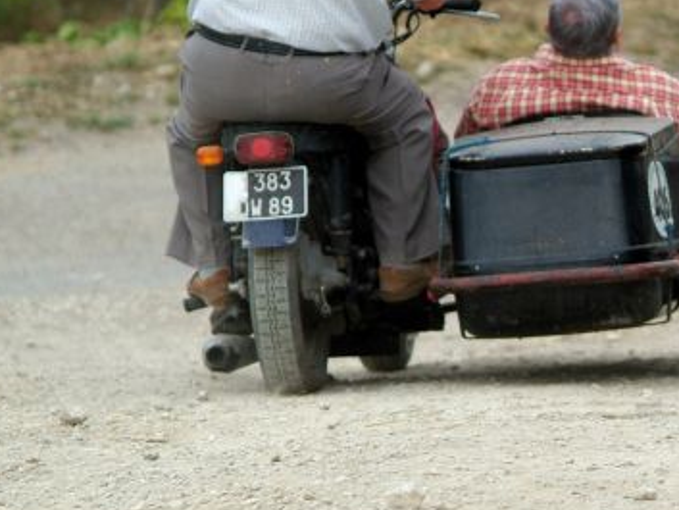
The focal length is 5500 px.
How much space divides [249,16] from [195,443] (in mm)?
1937

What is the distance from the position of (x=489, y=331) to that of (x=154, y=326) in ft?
22.7

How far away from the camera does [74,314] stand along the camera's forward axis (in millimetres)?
23564

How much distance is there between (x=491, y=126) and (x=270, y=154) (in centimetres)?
181

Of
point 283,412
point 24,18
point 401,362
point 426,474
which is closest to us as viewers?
point 426,474

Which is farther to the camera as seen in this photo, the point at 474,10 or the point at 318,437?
the point at 474,10

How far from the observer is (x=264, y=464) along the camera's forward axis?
12.9 meters

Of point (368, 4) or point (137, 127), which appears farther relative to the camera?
point (137, 127)

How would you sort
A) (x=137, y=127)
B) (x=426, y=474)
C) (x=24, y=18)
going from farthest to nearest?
(x=24, y=18)
(x=137, y=127)
(x=426, y=474)

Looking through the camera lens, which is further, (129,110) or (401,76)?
(129,110)

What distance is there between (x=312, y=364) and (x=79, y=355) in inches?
182

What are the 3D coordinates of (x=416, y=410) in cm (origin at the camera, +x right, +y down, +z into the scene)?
(21, 42, 1472)

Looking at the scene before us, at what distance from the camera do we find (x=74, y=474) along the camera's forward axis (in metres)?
13.4

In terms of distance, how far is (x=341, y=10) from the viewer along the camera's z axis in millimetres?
15817

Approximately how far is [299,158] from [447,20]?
23048 mm

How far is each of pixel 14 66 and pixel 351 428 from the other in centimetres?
2194

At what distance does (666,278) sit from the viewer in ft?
53.0

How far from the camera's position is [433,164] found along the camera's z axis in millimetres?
16480

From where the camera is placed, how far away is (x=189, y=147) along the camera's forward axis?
16.4 m

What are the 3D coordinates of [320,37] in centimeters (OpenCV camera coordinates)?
(-6, -62, 1575)

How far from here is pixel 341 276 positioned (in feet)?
54.1

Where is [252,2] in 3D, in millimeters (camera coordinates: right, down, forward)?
(-248, -722, 15760)

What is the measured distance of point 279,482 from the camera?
12.3 m
